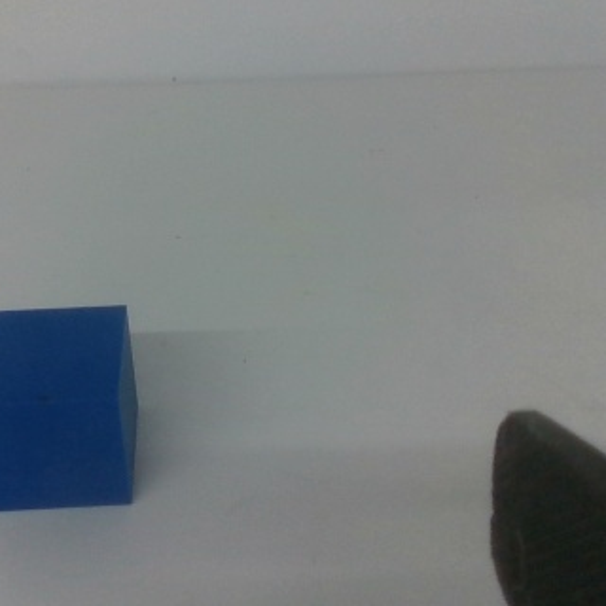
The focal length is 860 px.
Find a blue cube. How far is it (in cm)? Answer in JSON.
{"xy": [50, 391], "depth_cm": 27.1}
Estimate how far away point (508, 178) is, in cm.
47.8
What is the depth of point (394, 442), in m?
0.317
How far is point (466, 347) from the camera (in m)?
0.360
